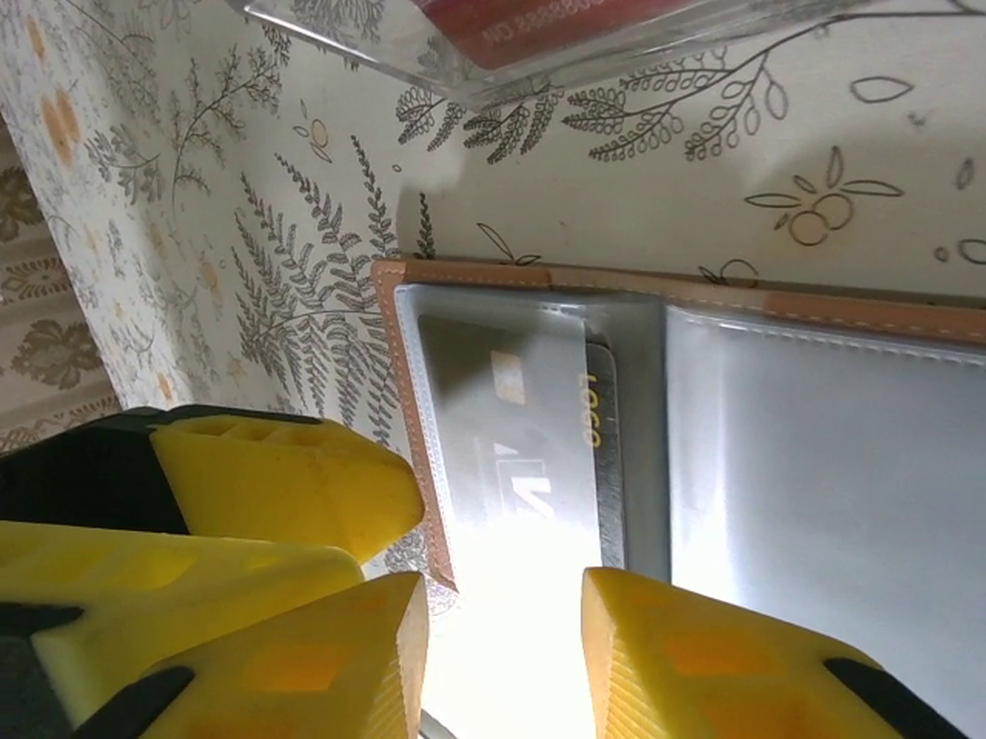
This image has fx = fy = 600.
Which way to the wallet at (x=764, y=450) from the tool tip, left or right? right
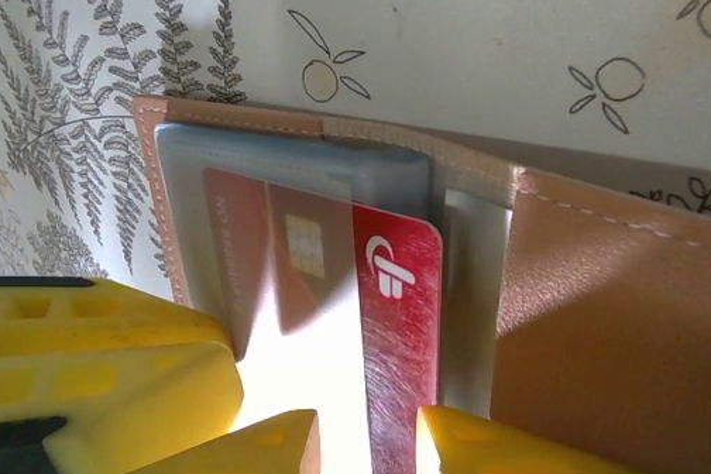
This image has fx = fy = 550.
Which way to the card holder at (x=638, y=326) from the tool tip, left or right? right
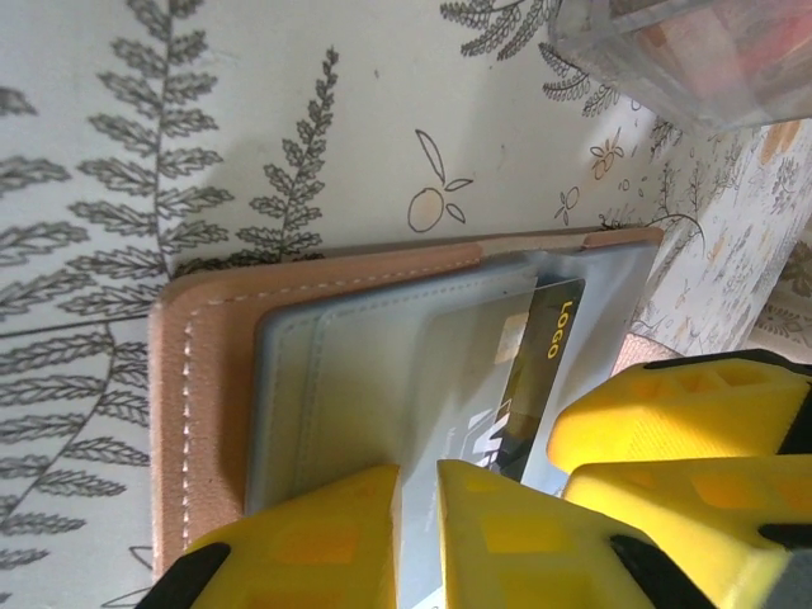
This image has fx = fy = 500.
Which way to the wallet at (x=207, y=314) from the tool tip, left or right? left
